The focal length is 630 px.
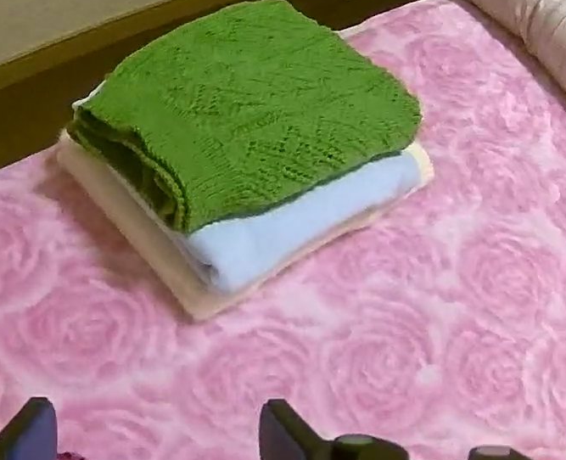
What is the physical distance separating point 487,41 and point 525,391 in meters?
0.531

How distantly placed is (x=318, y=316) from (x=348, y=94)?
0.642ft

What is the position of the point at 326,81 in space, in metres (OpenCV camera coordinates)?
(0.041, -0.131, 0.566)

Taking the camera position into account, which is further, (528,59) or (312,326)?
(528,59)

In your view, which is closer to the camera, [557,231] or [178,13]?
[557,231]

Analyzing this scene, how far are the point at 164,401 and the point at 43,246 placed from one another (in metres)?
0.176

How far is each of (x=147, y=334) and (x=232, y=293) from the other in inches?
3.18

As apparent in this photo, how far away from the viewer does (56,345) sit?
1.583 feet

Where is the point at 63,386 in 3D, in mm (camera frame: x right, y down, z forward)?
(-166, 120, 463)

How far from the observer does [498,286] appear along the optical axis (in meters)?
0.632

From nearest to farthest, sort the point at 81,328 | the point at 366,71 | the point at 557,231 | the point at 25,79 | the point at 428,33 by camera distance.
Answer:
the point at 81,328, the point at 366,71, the point at 557,231, the point at 428,33, the point at 25,79

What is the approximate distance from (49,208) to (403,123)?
333mm

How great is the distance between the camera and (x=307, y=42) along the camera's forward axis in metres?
0.597

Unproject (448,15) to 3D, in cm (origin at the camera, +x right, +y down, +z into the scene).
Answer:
(25.4, -31.5, 90.2)

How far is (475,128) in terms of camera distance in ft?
2.516

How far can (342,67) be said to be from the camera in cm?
58.9

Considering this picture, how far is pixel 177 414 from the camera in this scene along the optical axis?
0.473 metres

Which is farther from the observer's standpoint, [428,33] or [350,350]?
[428,33]

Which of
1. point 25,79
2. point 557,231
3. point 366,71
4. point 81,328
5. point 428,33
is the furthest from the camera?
point 25,79

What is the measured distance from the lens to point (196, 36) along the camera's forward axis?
562 mm

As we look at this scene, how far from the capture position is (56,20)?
1.358 metres

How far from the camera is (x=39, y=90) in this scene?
139.8 centimetres

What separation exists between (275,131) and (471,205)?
290 millimetres
